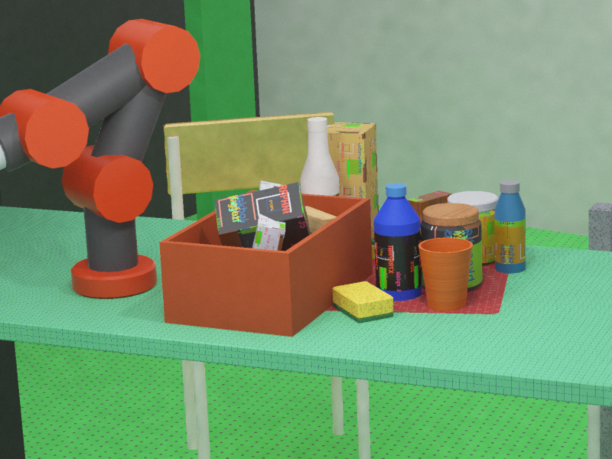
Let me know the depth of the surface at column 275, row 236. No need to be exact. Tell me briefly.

2.3 m or so.

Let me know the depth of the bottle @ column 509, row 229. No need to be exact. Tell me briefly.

2.5 m or so.

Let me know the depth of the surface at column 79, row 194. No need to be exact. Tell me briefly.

2.5 m or so.

